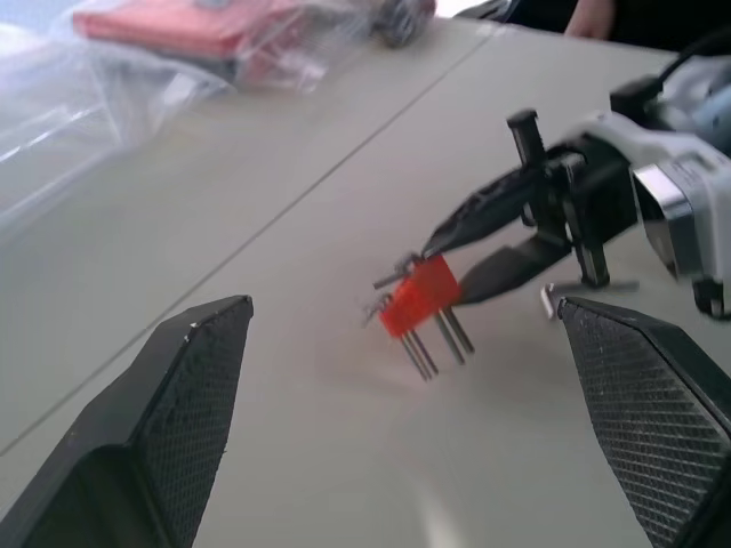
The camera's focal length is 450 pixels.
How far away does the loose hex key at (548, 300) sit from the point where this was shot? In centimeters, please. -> 26.9cm
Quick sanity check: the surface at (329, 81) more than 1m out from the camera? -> nope
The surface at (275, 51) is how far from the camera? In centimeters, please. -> 46.8cm
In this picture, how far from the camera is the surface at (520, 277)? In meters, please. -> 0.224m
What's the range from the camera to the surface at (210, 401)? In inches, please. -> 3.0in
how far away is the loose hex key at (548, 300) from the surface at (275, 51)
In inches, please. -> 14.9in
